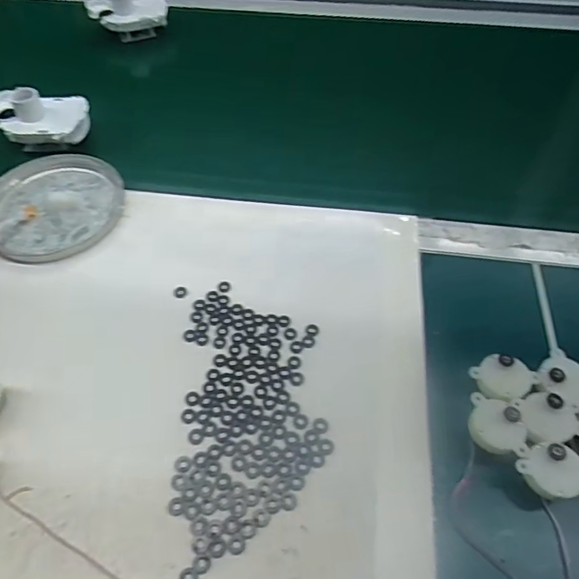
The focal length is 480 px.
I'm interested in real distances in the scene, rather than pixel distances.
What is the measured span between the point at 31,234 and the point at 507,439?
1.381 ft

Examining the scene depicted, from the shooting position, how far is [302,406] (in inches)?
13.33

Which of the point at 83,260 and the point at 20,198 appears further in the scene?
the point at 20,198

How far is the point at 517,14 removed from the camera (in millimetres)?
688

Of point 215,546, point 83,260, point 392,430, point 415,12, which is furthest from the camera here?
point 415,12

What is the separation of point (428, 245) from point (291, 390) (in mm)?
179

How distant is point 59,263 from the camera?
1.351ft

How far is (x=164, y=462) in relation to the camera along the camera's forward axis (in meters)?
0.32

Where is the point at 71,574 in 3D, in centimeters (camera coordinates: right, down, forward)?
(-12.6, 16.5, 27.7)

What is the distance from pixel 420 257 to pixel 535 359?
125mm

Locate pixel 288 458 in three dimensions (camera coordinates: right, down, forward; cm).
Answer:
(-0.1, 11.2, 31.8)

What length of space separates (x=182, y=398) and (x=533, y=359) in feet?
0.81

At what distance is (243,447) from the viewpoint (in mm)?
323

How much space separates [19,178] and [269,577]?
1.384 feet

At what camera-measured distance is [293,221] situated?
0.45 meters

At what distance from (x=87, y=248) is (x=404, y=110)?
64.9cm

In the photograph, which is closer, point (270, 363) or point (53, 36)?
point (270, 363)

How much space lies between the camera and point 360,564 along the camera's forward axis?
0.28 m

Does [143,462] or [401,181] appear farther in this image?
[401,181]

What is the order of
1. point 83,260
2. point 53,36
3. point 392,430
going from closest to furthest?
point 392,430
point 83,260
point 53,36

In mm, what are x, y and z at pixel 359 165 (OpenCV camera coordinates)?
(139, -247, 939)

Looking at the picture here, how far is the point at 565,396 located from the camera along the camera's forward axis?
0.32 m

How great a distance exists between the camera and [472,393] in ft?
1.05
